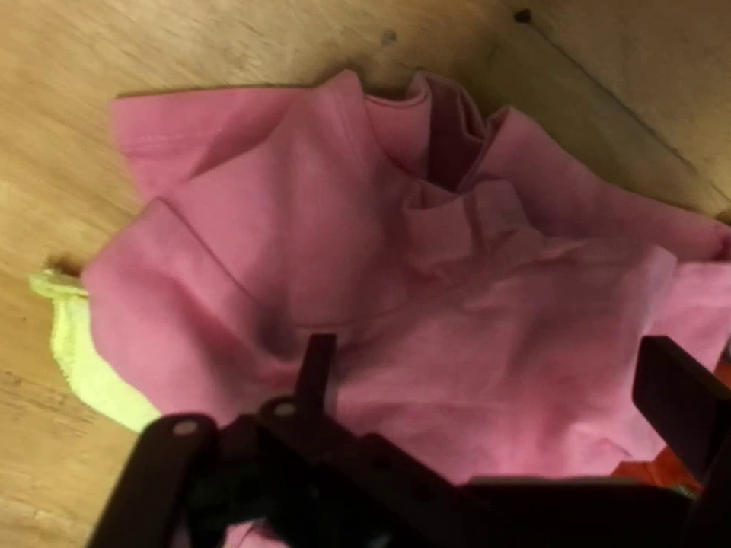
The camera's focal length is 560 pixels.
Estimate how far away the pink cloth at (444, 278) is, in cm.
20.2
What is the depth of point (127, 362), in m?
0.18
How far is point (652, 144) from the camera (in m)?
0.22
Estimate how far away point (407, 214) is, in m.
0.19
